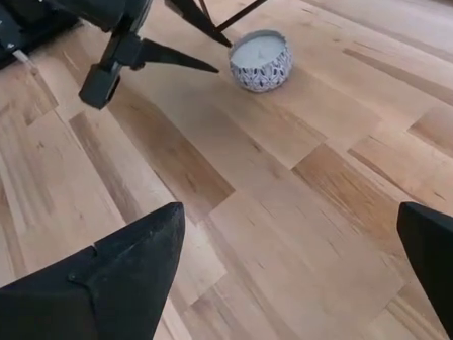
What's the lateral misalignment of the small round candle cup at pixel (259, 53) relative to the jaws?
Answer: left 1.9 centimetres
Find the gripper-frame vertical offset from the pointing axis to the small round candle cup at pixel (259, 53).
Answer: up 3.9 centimetres
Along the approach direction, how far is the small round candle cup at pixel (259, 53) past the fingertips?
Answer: 24.2 centimetres
